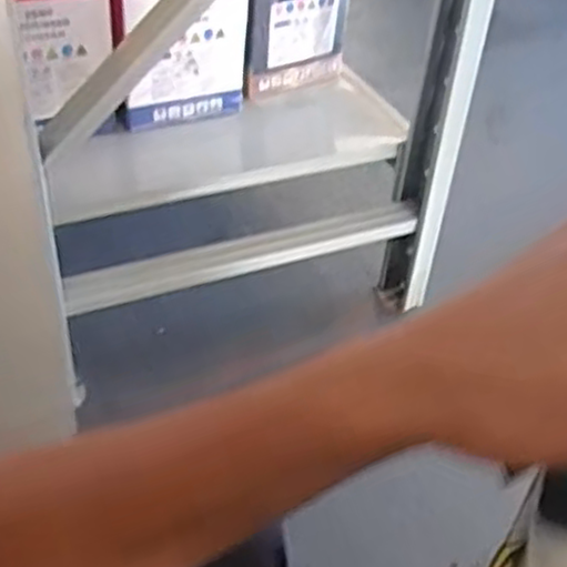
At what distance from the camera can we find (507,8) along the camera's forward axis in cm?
214.7

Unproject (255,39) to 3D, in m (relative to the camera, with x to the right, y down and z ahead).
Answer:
(-0.041, -0.360, 1.180)

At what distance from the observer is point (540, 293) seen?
0.779ft

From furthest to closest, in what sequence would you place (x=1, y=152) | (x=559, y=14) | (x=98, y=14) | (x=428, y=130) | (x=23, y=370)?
1. (x=559, y=14)
2. (x=428, y=130)
3. (x=98, y=14)
4. (x=23, y=370)
5. (x=1, y=152)

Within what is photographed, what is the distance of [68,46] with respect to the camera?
1.019 meters

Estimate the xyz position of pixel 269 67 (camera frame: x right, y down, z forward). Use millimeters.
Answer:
(-22, -332, 1229)

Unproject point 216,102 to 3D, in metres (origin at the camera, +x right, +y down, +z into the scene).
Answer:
(-0.098, -0.266, 1.176)

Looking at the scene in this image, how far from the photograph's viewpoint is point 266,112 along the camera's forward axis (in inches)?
48.00

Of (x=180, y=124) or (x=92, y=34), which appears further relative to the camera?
(x=180, y=124)

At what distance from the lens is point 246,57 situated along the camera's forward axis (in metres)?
1.194

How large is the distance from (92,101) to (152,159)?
1.047 feet

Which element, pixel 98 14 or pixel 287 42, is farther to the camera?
pixel 287 42

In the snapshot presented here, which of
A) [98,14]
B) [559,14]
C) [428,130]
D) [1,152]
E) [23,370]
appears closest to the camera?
[1,152]

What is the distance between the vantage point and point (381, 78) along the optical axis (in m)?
1.947

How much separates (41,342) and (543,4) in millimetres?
1968

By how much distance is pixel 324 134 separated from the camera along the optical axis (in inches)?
49.45

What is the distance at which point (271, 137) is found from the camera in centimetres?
123.3

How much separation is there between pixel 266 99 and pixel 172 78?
0.194 meters

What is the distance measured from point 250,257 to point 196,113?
0.807ft

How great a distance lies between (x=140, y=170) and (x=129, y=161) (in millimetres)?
23

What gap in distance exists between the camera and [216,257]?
107.1 cm

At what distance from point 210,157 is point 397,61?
2.916 ft

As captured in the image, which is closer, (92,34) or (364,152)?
(92,34)
